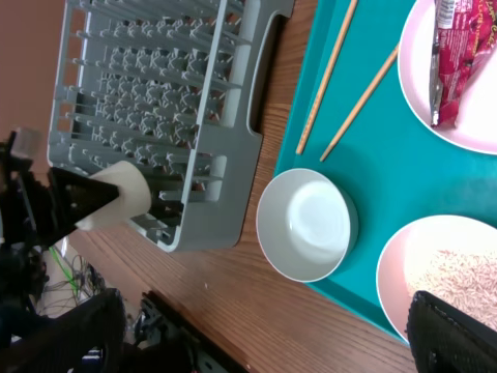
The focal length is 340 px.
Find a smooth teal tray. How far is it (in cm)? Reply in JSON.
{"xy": [411, 177], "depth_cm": 33.0}
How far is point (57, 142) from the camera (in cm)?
70.4
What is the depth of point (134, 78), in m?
0.643
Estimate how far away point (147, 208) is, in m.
0.461
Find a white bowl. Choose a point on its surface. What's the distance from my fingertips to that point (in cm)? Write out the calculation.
Where the fingertips would meet: pixel (264, 308), depth ≈ 9.5 cm
White bowl: pixel (305, 211), depth ≈ 40.3 cm
Ahead = object depth − fingertip depth = 40.3 − 9.5 = 30.8 cm
Right of the fingertips ≈ 4.9 cm
Down from the fingertips ≈ -0.3 cm
Distance = √(ahead² + right² + down²) = √(30.8² + 4.9² + (-0.3)²) = 31.2 cm
